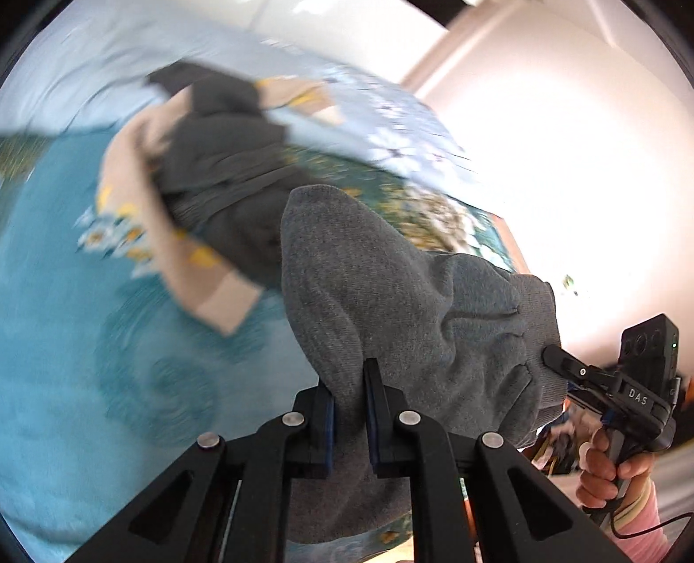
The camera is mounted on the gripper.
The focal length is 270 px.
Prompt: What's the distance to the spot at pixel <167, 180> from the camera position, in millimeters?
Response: 281 mm

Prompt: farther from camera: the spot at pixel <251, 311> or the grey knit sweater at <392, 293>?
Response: The spot at pixel <251, 311>

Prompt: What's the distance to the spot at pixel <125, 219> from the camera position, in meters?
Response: 0.269 m

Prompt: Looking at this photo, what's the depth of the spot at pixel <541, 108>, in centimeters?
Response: 116.6 cm

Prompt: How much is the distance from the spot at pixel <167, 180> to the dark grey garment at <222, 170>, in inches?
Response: 3.3 in

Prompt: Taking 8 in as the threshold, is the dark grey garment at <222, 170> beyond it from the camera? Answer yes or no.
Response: Yes

